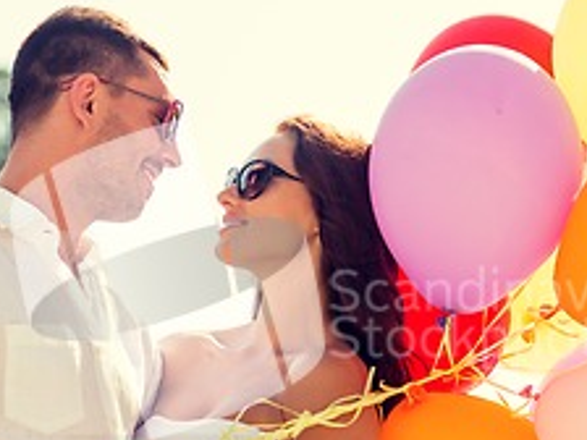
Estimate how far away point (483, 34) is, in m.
4.801
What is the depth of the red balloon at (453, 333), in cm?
456.6
